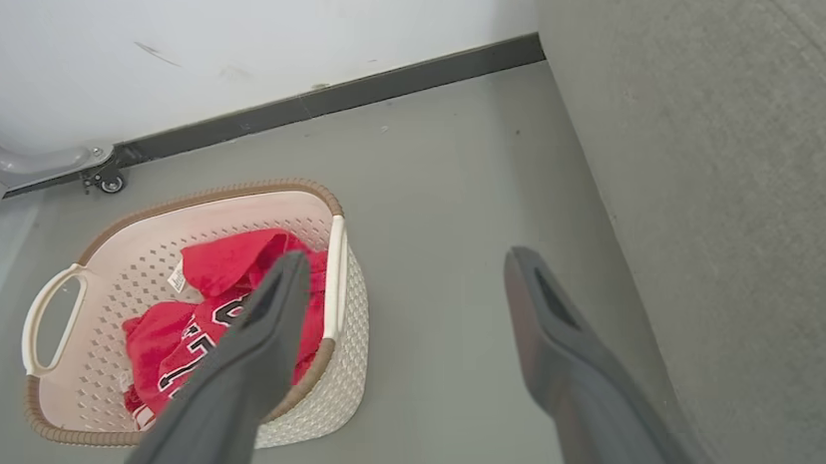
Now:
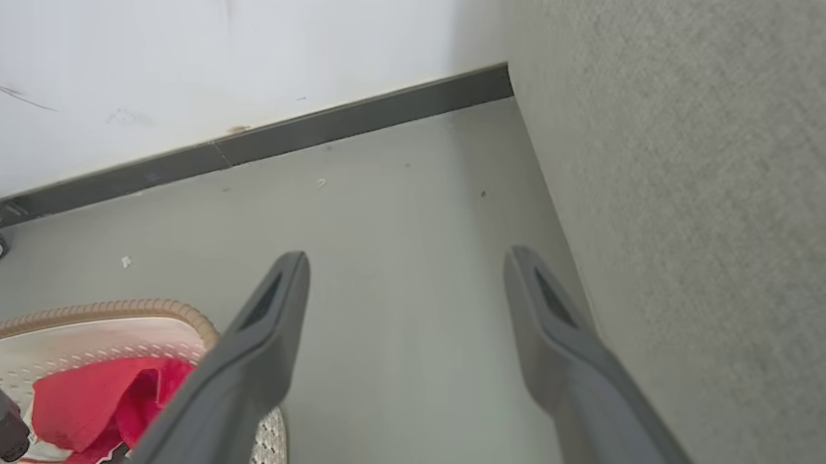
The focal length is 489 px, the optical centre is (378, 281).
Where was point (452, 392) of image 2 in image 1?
[488, 276]
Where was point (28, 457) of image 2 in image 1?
[177, 300]
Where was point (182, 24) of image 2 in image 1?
out of view
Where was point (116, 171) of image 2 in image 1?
[218, 119]
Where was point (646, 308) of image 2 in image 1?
[615, 147]
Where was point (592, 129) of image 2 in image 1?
[589, 49]
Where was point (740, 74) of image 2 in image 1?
out of view
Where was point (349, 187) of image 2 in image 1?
[406, 134]
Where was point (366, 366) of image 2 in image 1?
[421, 261]
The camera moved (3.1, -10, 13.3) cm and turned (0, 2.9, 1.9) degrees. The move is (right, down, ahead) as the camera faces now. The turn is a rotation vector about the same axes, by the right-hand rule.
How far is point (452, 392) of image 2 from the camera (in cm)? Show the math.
Same point in image 1: (488, 276)
Lens distortion: small
Corrected for the turn = (488, 276) rotated by (0, -2.9, -1.9) degrees = (462, 273)
Disparity in y = 273 - 392 = -119 px
Pixels from centre = 273 - 281 = -8 px
Depth = (focal length * move down - pixels from centre * move ahead) / disparity = (489 * (-10) - (-8) * 13.3) / (-119) = (-4890 - (-106.4)) / (-119) = -4783.6 / (-119) = 40.2 cm
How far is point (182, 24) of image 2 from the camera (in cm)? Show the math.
Same point in image 1: out of view, so can't triangulate
Depth ≈ 44.4 cm
